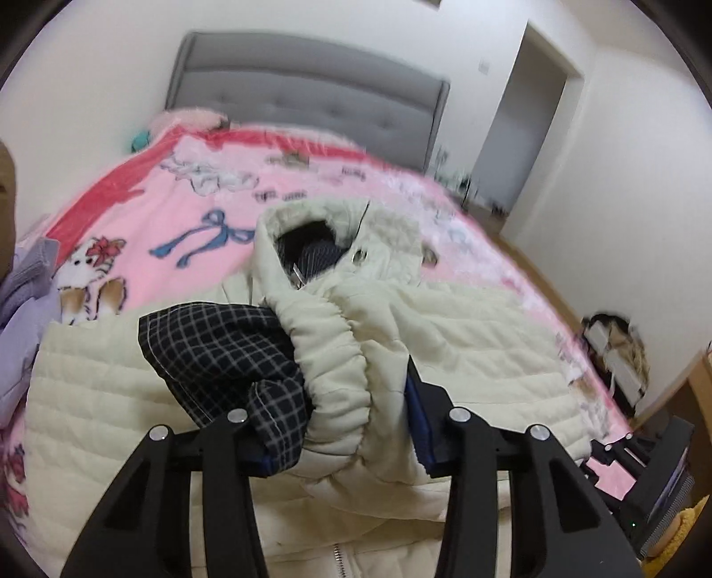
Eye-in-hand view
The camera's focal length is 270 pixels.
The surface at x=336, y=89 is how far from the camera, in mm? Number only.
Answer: 1124
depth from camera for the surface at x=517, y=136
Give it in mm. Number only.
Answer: 2164
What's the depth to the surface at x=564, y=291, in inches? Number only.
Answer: 71.7
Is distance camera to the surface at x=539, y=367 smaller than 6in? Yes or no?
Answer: No
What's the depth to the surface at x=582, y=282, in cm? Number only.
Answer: 164.5
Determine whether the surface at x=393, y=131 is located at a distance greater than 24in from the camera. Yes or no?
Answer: Yes
